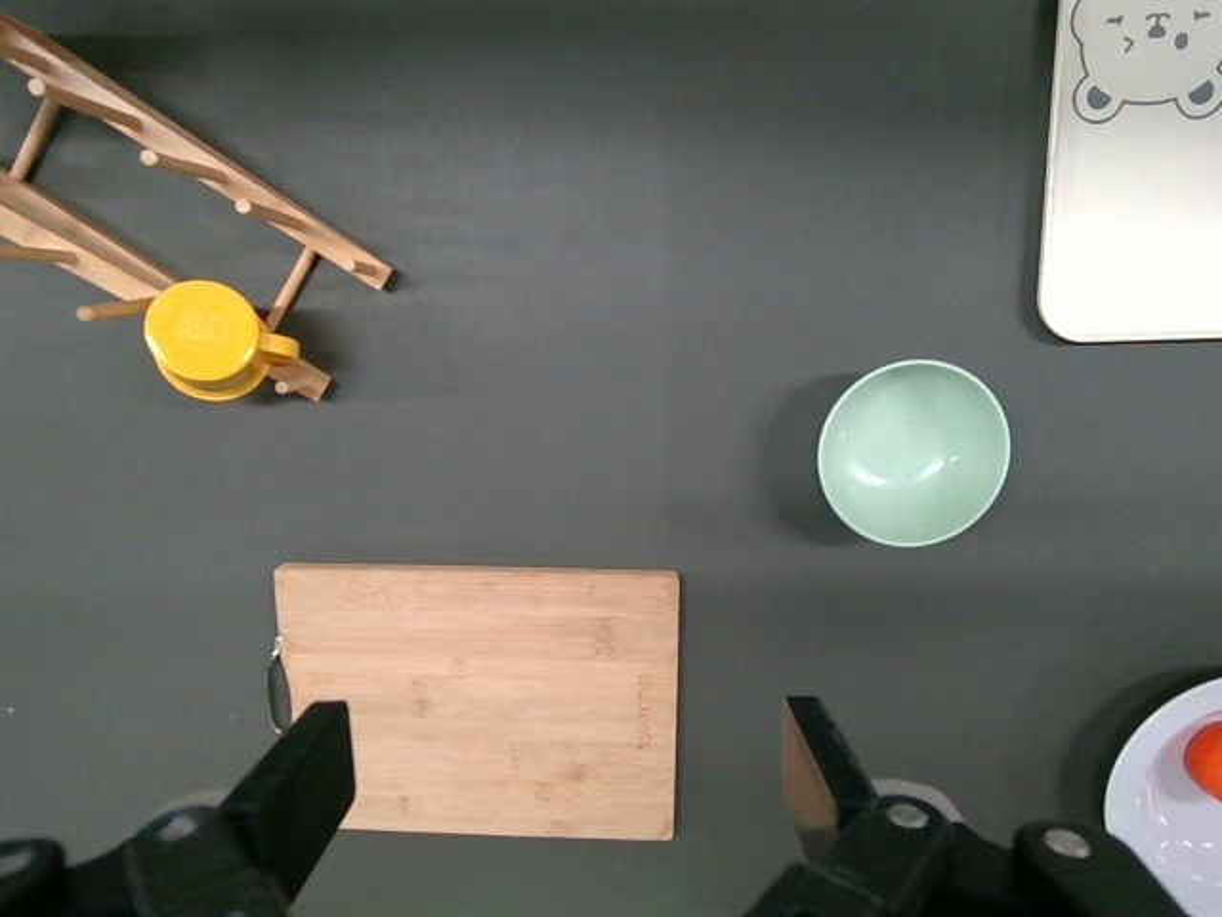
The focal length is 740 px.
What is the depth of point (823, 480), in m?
0.535
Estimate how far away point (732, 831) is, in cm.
64.0
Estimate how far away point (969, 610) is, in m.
0.595
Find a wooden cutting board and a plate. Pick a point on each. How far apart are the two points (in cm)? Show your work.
Wooden cutting board: at (510, 692), depth ≈ 61.3 cm
Plate: at (1156, 810), depth ≈ 59.8 cm
Gap in the image plane ≈ 53.5 cm
Depth gap = 61.3 − 59.8 = 1.5 cm
Distance = √(gap in the image plane² + depth gap²) = √(53.5² + 1.5²) = 53.5 cm
